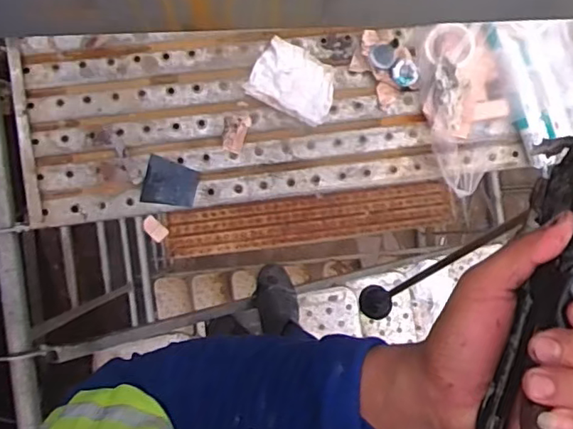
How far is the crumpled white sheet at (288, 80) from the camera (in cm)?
108.4
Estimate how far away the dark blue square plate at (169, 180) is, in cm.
107.6
